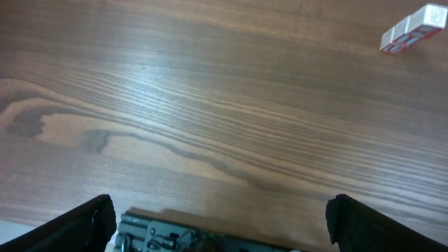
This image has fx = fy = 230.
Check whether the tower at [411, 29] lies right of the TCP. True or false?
true
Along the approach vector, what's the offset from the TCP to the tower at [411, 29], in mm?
Roughly 298 millimeters ahead of the tips.
